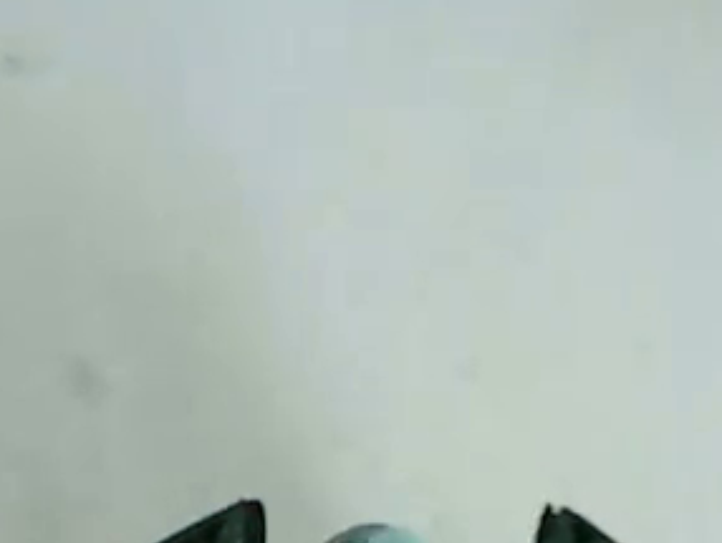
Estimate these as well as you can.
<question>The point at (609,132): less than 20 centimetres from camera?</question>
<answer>no</answer>
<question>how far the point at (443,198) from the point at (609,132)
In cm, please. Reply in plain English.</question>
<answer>Straight-line distance, the point at (443,198) to the point at (609,132): 6.3 centimetres.</answer>
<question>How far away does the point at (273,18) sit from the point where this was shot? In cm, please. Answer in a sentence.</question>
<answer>Relative to the camera, the point at (273,18) sits at a depth of 40.3 centimetres.</answer>
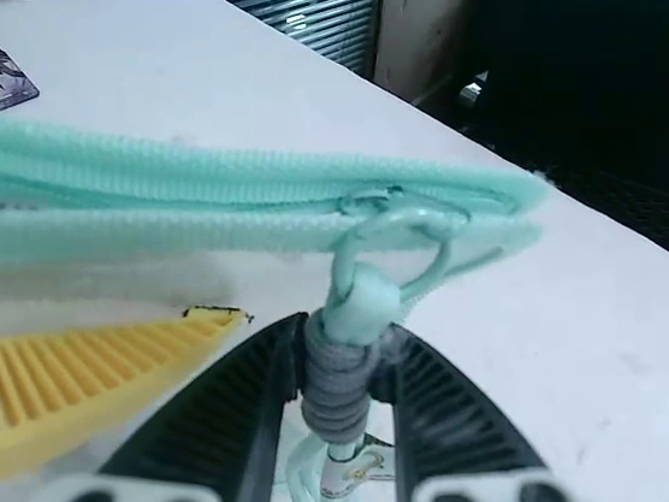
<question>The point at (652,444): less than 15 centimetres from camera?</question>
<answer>no</answer>
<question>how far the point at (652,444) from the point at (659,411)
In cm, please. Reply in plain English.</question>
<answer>Straight-line distance, the point at (652,444) to the point at (659,411): 2.6 centimetres.</answer>
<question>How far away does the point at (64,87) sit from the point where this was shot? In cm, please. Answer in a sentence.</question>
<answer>Relative to the camera, the point at (64,87) sits at a depth of 41.7 centimetres.</answer>
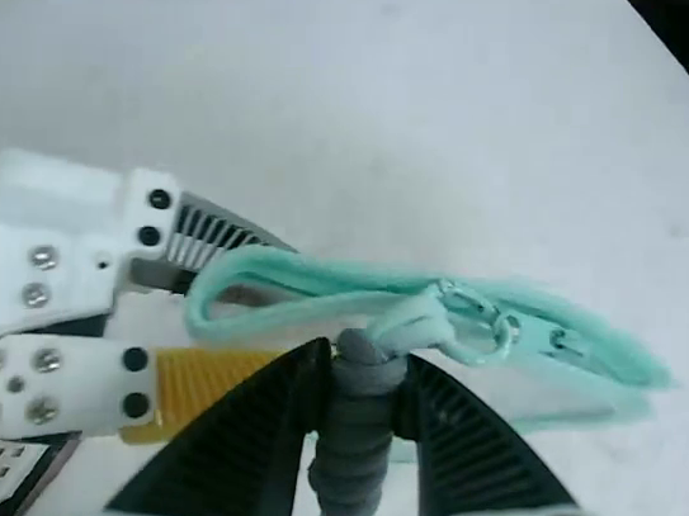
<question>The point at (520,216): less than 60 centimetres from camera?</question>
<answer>yes</answer>
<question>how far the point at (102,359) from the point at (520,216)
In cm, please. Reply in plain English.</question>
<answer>Straight-line distance, the point at (102,359) to the point at (520,216): 30.1 centimetres.</answer>
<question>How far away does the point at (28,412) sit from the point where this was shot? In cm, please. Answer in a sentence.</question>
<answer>Relative to the camera, the point at (28,412) sits at a depth of 13.9 centimetres.</answer>
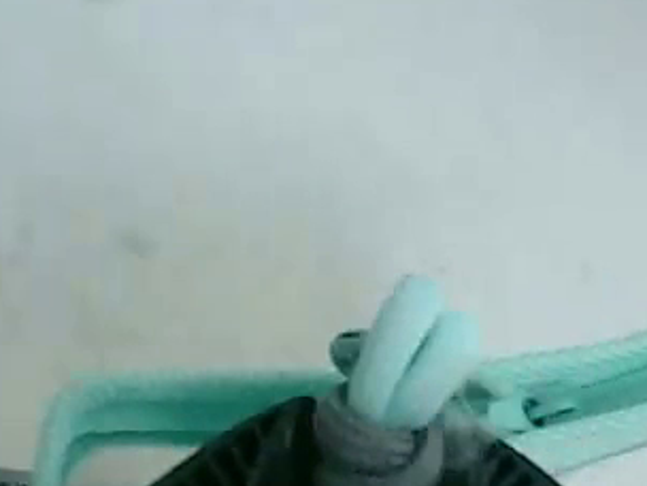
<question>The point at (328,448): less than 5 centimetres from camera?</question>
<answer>no</answer>
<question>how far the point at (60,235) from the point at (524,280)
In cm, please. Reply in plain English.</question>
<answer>Straight-line distance, the point at (60,235) to the point at (524,280): 17.9 centimetres.</answer>
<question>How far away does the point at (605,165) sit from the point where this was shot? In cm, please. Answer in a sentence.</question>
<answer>Relative to the camera, the point at (605,165) sits at a depth of 40.4 centimetres.</answer>
